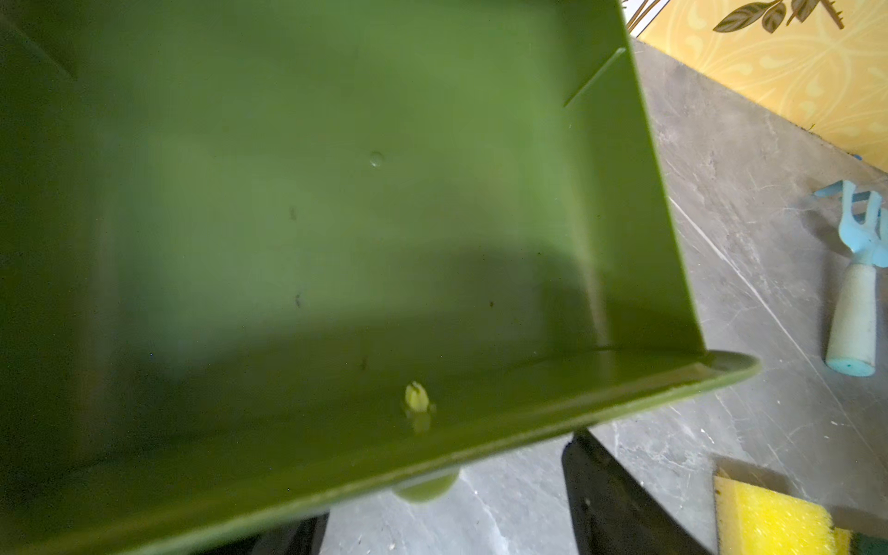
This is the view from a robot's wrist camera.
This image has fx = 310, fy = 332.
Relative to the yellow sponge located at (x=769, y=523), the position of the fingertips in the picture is higher.
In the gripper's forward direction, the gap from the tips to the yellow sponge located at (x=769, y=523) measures 0.04 m.
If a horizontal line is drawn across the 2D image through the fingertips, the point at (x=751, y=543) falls below it.
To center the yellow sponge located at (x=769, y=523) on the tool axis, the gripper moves 0.20 m right and 0.13 m down.
